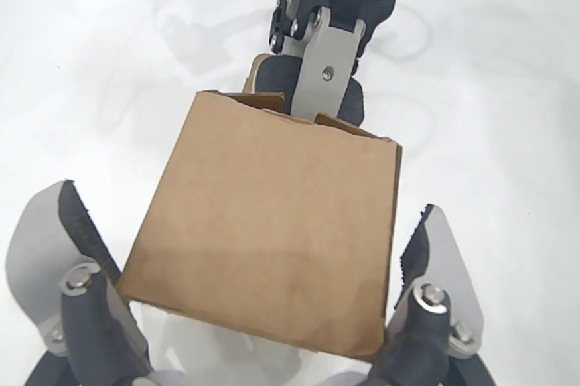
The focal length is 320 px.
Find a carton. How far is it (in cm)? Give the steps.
Position in the image: (268, 233)
Edge pixels: (155, 193), (390, 255)
Apparent size = √((390 − 155)² + (255 − 193)²) = 243 px
Physical size ≈ 8.3 cm
Depth = focal length × physical size ÷ apparent size = 320 × 8.3 ÷ 243 = 10.9 cm
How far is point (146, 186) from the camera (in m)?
0.193
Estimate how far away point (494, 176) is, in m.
0.218
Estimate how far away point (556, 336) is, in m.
0.176
